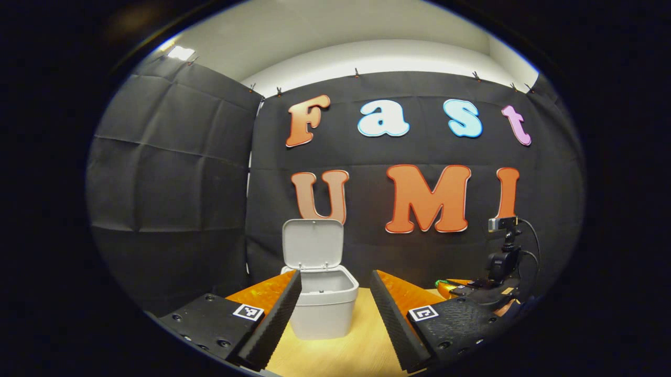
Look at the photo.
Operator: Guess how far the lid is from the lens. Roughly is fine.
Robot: Roughly 0.58 metres
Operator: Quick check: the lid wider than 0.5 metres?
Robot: Nope
